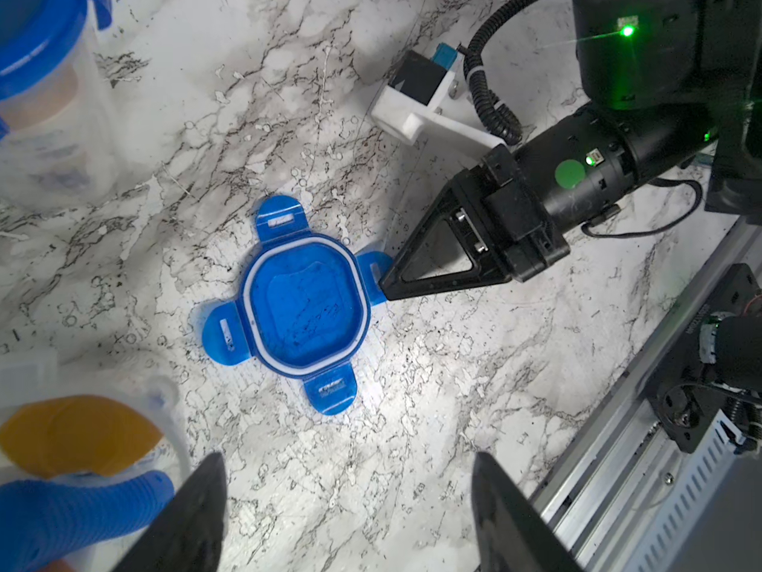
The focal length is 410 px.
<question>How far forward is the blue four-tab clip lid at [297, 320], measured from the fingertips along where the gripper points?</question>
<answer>approx. 5.5 inches</answer>
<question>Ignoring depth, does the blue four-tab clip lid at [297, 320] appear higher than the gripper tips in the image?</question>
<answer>yes</answer>
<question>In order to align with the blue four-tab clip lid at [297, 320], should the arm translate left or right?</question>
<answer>left</answer>
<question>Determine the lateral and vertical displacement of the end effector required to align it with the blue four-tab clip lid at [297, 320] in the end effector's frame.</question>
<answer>left 1.0 inches / down 2.5 inches</answer>
